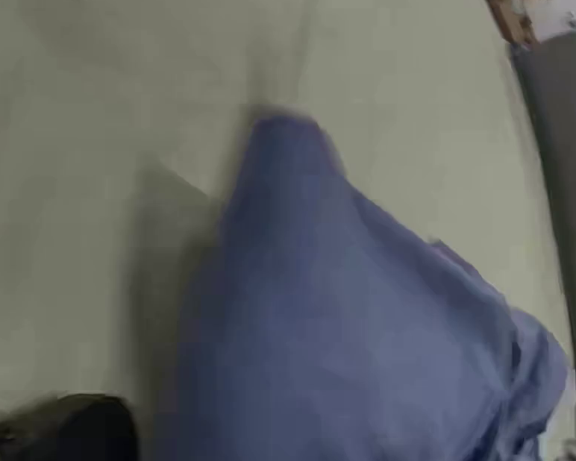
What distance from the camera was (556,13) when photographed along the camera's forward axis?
556.1 cm

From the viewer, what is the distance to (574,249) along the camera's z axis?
85.9cm

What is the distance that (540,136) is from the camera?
101.7 centimetres

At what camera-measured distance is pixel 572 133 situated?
3.126ft
